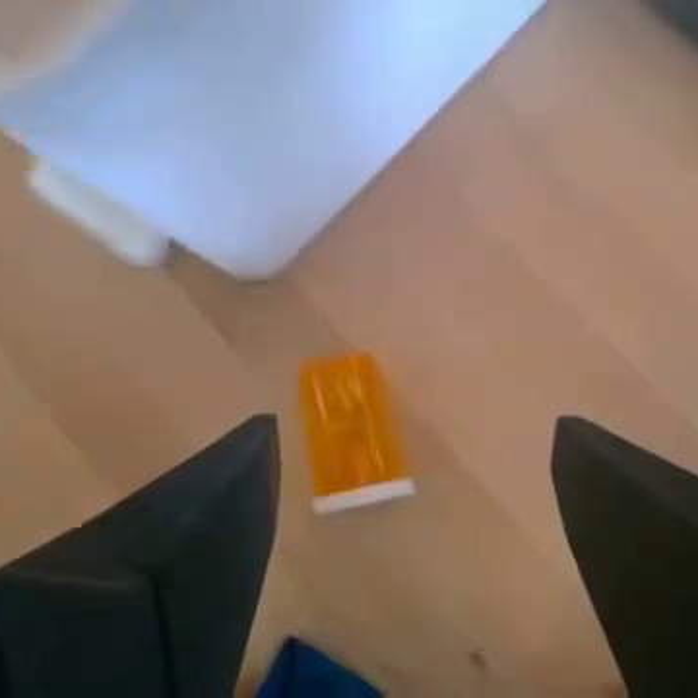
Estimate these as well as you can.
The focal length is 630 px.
### how far ahead along the gripper direction is the tiny orange bottle
A) 35 centimetres
B) 16 centimetres
C) 8 centimetres
B)

### Align with the tiny orange bottle: left or right?
A) left
B) right
A)

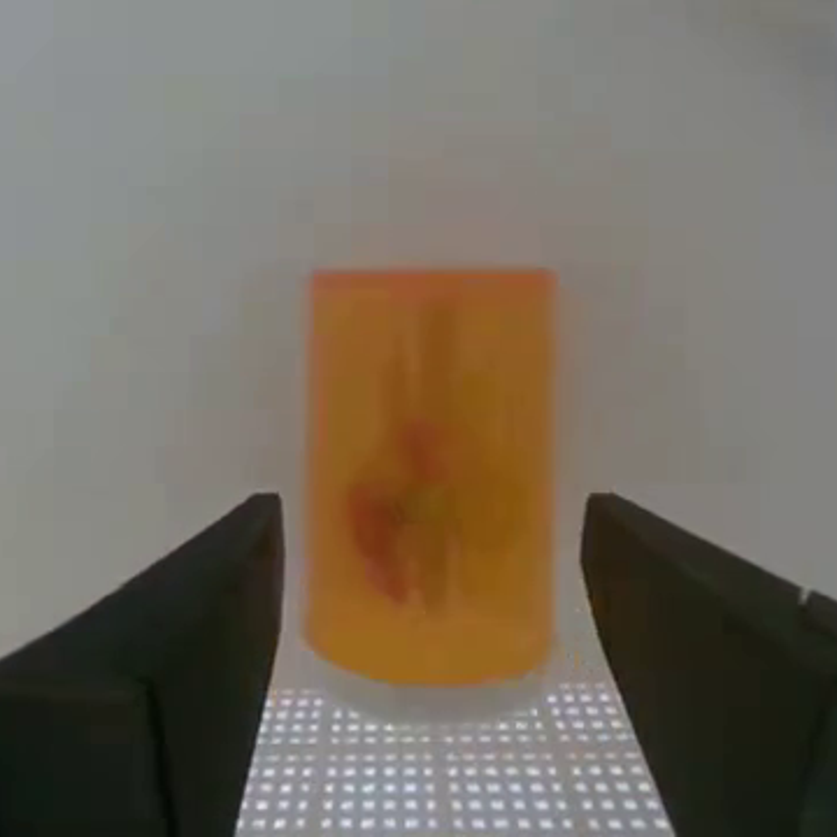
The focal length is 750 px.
### how far ahead along the gripper direction is the orange bottle seen at (435,473)
A) 3 centimetres
B) 21 centimetres
C) 6 centimetres
D) 11 centimetres
A)

